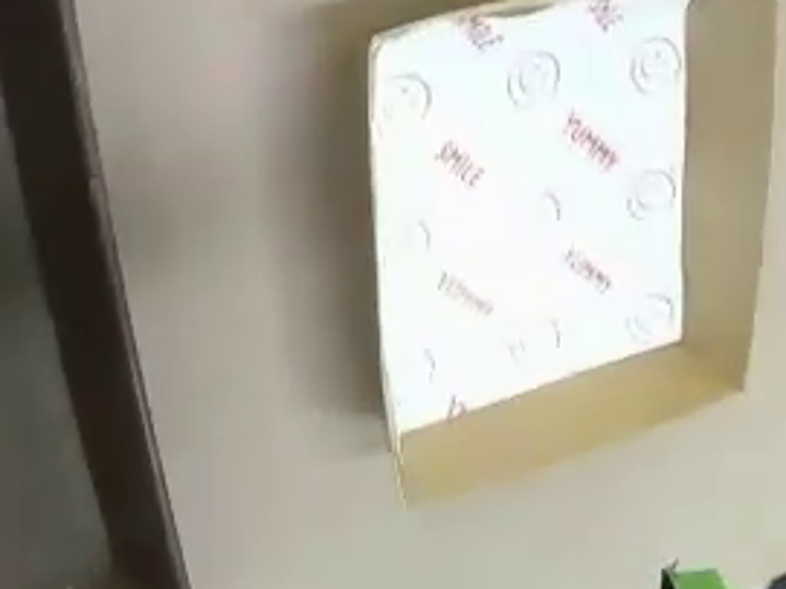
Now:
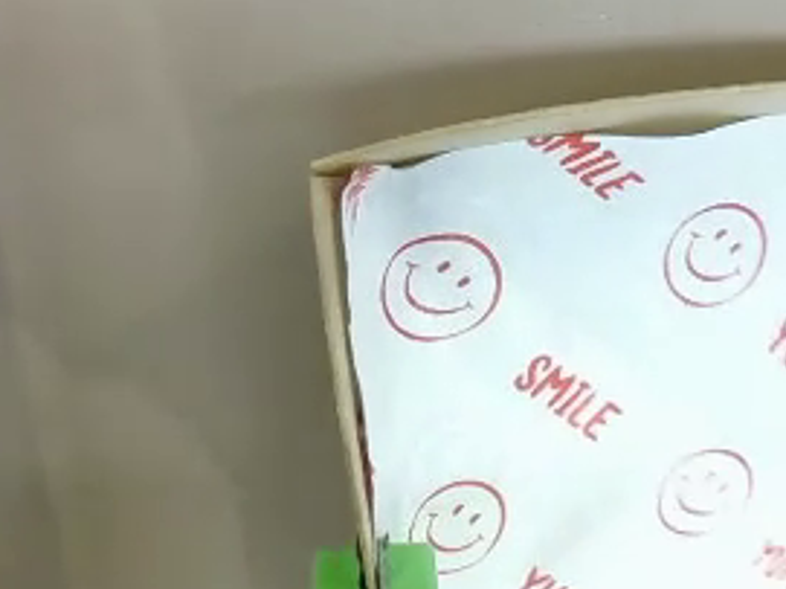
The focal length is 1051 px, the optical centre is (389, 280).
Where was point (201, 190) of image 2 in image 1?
[272, 61]
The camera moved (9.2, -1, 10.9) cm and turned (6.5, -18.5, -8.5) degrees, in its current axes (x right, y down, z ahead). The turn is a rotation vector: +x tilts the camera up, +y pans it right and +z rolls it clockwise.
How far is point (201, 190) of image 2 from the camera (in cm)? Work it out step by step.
Same point in image 1: (272, 61)
Lens distortion: small
With the camera's turn undone = (272, 61) rotated by (-6.5, 18.5, 8.5) degrees = (639, 191)
Parallax in x = 639 - 201 = 438 px
Pixels from centre = 639 - 389 = 250 px
Depth = (focal length * move right - pixels from centre * move ahead) / parallax = (1051 * 9.2 - 250 * 10.9) / 438 = (9669.2 - 2725) / 438 = 6944.2 / 438 = 15.9 cm
